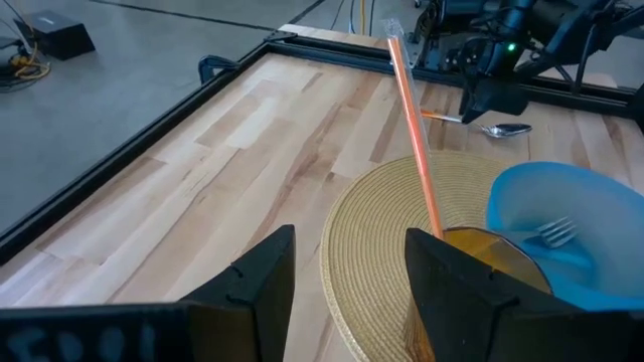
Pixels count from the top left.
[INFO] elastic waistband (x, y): No elastic waistband in this image
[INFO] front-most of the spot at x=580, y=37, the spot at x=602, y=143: The spot at x=580, y=37
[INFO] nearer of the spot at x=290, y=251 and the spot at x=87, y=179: The spot at x=290, y=251
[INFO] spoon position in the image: x=498, y=129
